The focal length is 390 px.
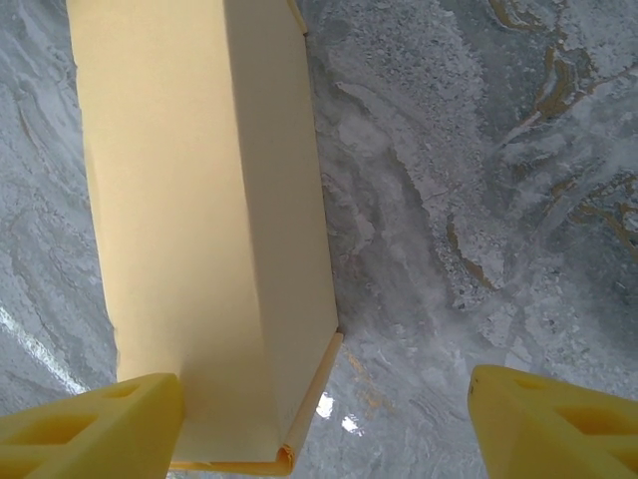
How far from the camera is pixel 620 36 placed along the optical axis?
160 mm

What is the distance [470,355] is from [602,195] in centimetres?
9.1

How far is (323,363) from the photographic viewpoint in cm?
14.4

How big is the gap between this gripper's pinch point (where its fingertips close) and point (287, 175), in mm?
64

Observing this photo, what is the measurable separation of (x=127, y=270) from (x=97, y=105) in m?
0.040

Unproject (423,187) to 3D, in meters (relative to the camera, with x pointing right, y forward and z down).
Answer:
(0.047, 0.179, -0.024)

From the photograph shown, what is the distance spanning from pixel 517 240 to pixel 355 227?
73 millimetres

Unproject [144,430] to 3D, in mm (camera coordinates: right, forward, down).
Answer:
(-35, 76, 38)

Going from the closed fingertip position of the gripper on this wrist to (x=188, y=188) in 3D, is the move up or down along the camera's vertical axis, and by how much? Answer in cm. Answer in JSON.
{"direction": "up", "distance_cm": 4.7}

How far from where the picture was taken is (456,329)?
0.593 ft

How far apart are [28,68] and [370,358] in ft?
0.793

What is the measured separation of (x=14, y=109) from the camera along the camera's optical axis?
217mm

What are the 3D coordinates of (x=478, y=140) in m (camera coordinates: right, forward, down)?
(0.070, 0.173, -0.044)

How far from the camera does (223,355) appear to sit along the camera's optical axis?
3.55 inches

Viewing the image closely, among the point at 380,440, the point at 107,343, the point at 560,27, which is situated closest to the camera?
the point at 560,27

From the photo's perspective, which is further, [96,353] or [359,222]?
[96,353]

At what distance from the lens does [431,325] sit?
0.183 m

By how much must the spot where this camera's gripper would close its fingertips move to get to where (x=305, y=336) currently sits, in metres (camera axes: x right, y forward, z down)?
(-0.006, 0.032, -0.004)

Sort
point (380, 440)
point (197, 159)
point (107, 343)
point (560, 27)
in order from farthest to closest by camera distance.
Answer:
point (107, 343), point (380, 440), point (560, 27), point (197, 159)

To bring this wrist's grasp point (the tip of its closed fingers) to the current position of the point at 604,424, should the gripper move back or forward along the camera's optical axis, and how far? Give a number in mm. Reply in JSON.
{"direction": "back", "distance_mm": 23}

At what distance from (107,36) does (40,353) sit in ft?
0.692

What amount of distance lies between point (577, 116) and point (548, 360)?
108 millimetres

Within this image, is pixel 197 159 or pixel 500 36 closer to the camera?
pixel 197 159

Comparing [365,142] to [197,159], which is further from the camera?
[365,142]

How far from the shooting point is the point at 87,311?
8.57 inches

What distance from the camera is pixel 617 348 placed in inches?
6.62

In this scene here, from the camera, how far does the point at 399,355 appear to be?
18.6cm
